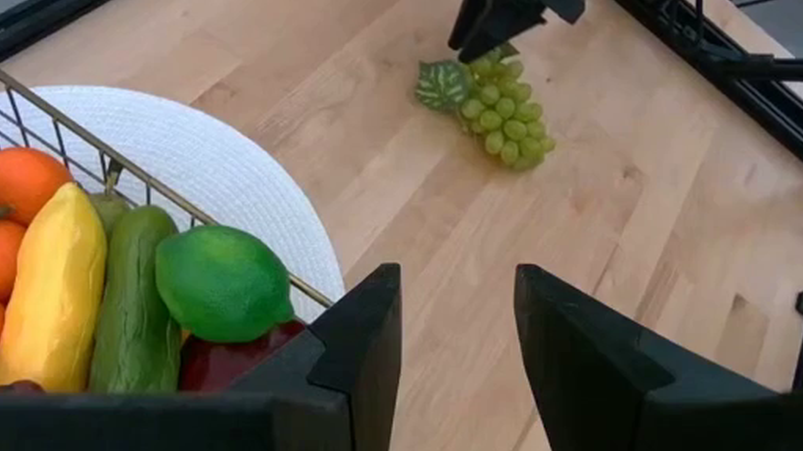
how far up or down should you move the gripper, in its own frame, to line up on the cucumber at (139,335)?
The gripper should go 8.4 centimetres down.
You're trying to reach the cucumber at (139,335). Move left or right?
Going by the photo, left.
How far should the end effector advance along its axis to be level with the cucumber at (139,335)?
Estimated 10.2 centimetres.
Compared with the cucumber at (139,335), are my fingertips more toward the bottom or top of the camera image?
The fingertips are nearer the top of the camera image than the cucumber at (139,335).
